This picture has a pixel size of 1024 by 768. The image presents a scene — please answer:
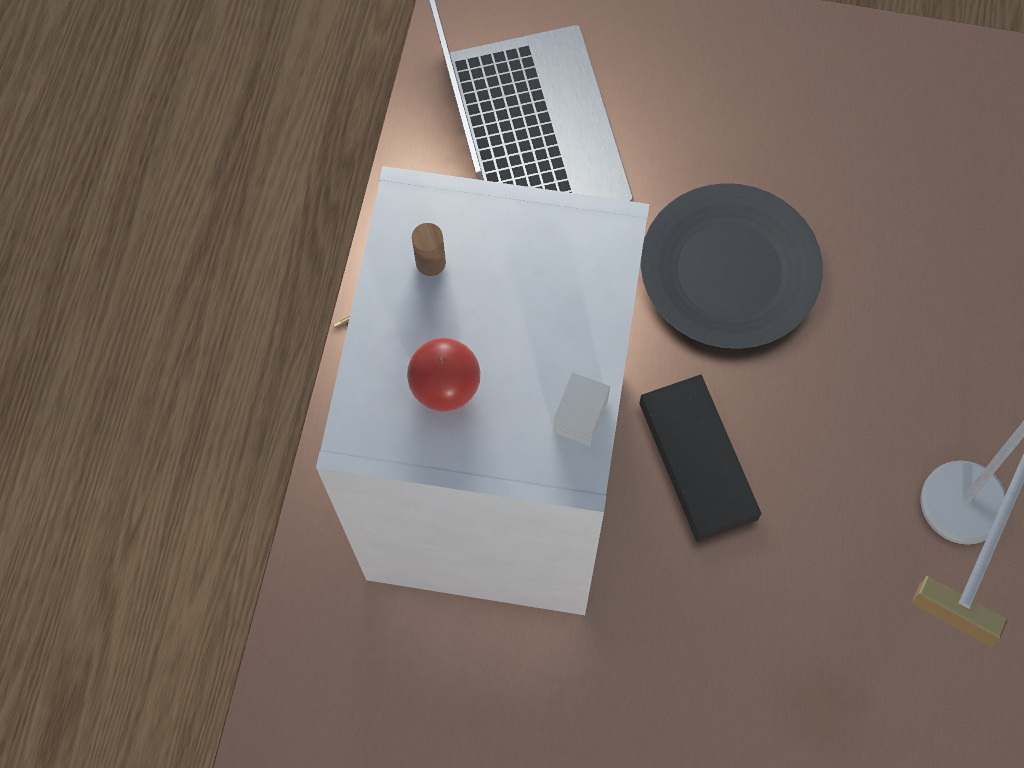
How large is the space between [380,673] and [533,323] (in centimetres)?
58.8

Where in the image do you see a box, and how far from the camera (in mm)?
(699, 458), 1914 mm

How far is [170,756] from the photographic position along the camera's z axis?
257.7cm

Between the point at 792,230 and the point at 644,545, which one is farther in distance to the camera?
the point at 792,230

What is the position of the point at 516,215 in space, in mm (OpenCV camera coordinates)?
(5, -175, 1537)

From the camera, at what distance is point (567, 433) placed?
1.439 metres

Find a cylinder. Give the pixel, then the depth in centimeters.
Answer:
(429, 249), 145.9 centimeters

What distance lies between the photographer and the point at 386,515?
5.157 ft

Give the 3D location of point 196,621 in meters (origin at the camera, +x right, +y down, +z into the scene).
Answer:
(-0.567, 0.427, 2.659)

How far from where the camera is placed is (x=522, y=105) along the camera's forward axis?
212.5cm

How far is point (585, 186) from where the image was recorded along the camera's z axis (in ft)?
6.824

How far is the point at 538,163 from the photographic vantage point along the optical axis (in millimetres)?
2092

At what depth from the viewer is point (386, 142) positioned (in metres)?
2.121

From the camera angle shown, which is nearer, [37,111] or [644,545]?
[644,545]

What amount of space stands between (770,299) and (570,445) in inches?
26.47

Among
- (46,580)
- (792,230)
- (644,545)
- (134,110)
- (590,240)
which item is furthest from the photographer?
(134,110)

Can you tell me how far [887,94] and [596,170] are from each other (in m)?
0.443

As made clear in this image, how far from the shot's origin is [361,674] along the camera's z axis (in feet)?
6.086

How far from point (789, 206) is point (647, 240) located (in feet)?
0.672
